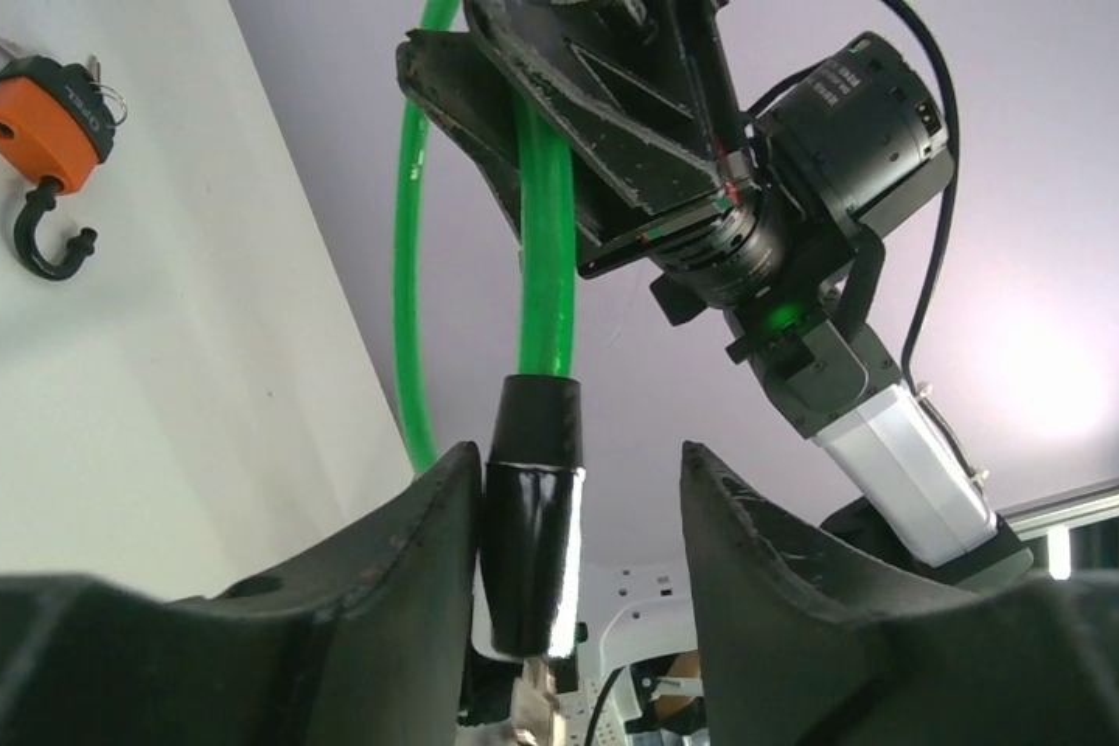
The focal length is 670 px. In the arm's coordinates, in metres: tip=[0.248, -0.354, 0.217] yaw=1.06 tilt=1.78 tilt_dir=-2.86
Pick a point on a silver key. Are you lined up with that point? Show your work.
Silver key: pixel (2, 45)
Where the gripper would land if it went straight down: left of the image
Offset right in the image ≈ -0.224 m (measured in the arm's xy plane; from this camera angle, the point appears right of the landing spot)
Offset up in the image ≈ 0.156 m
Image right, in the arm's axes = (cos(yaw), sin(yaw)) = (cos(1.06), sin(1.06)) = (0.489, 0.872)
Image up, in the arm's axes = (-sin(yaw), cos(yaw)) = (-0.872, 0.489)
Move = offset right · image right + offset up · image up = -0.224 · (0.489, 0.872) + 0.156 · (-0.872, 0.489) = (-0.246, -0.119) m
Target = tip + move = (0.248, -0.354) + (-0.246, -0.119) = (0.002, -0.473) m
Length of the move = √((-0.246)² + (-0.119)²) = 0.273 m
Lined up (within 0.02 m)? 0.273 ≥ 0.02, so no
